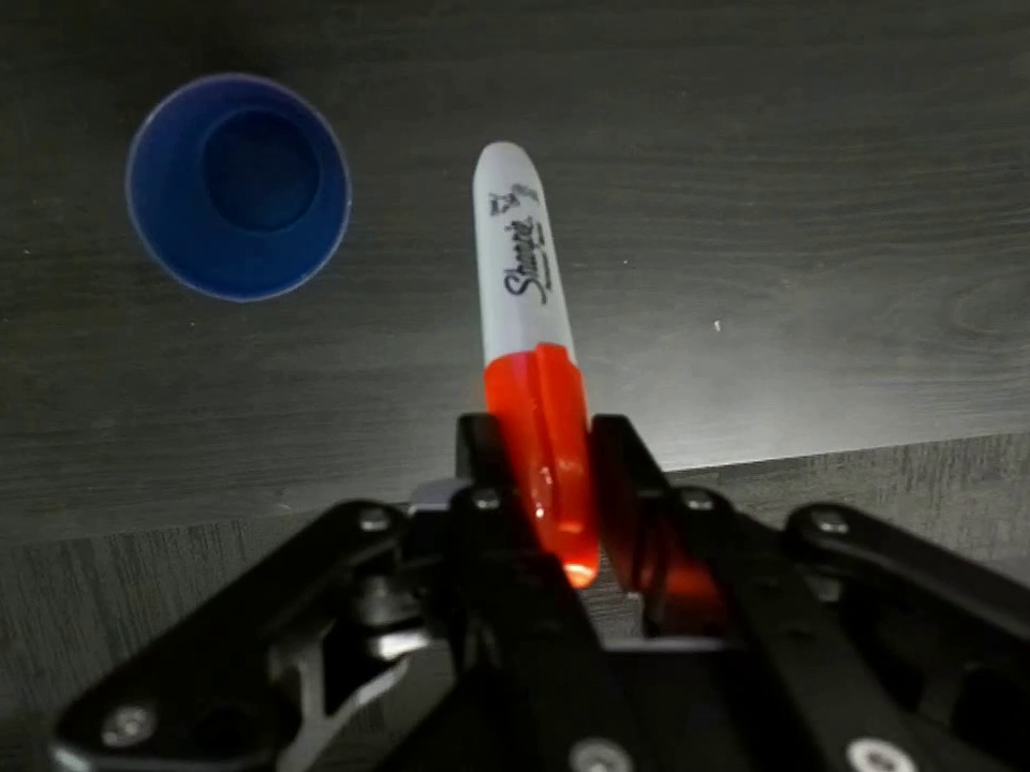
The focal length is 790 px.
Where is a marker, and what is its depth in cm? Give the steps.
Pixel: (535, 398)
Edges: (485, 372), (575, 360)
Apparent span = √((575 − 485)² + (372 − 360)²) = 91 px
Real span ≈ 2.0 cm
Depth = focal length × real span ÷ apparent span = 790 × 2.0 ÷ 91 = 17.4 cm
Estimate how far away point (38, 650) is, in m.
1.108
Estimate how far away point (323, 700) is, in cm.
10.8
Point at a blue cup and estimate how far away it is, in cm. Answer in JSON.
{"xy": [235, 180], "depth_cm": 34.2}
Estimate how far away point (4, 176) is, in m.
0.334
